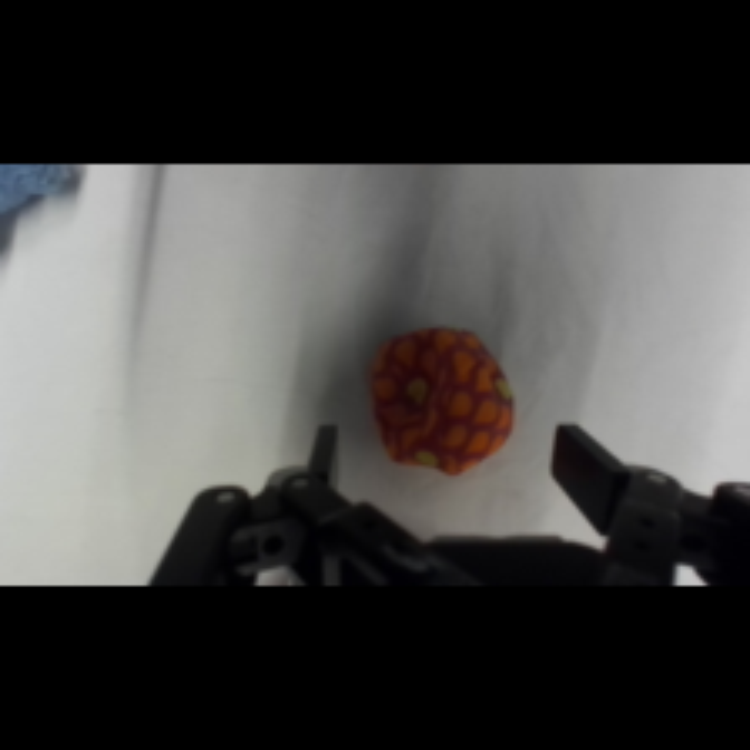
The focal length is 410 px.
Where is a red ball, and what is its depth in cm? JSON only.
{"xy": [440, 400], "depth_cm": 16.4}
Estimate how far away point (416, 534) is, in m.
0.227
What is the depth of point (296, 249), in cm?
21.2
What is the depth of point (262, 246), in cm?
21.1
